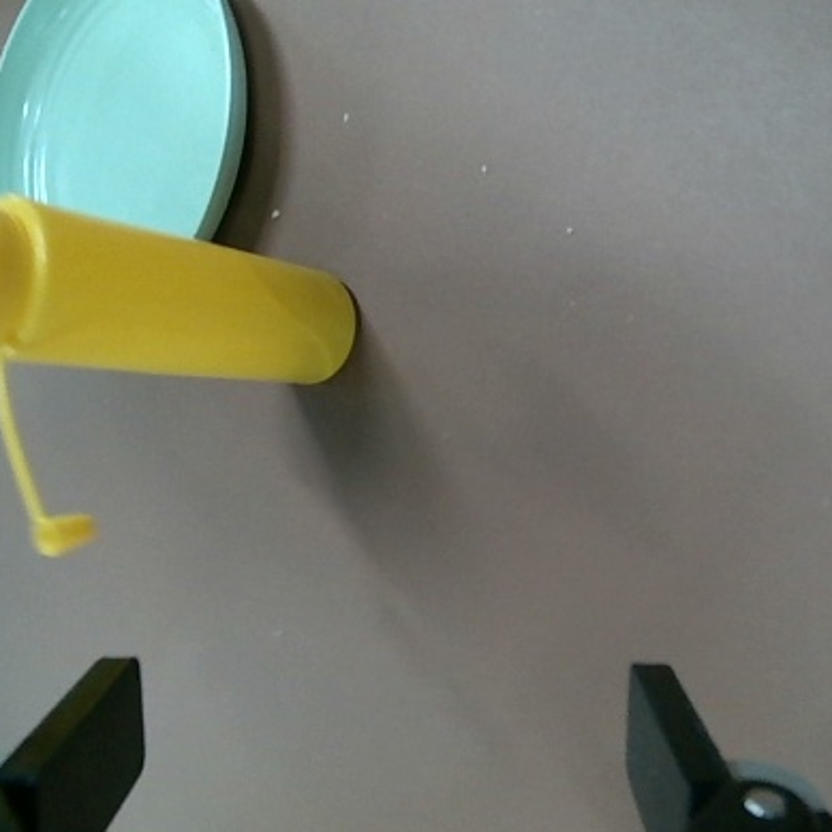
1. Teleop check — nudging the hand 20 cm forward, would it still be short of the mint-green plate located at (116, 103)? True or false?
True
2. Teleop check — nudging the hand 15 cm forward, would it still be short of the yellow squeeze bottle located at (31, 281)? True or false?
False
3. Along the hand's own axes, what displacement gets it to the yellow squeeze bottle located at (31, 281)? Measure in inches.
The TCP reaches the yellow squeeze bottle located at (31, 281) after a tool-frame translation of 4.0 in to the left, 3.1 in up and 2.7 in forward.
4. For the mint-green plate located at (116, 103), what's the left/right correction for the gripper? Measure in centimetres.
Roughly 15.6 cm to the left for the mint-green plate located at (116, 103).
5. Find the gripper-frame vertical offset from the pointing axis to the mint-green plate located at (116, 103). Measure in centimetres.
The gripper's vertical error to the mint-green plate located at (116, 103), expressed in its own frame, is 17.0 cm up.
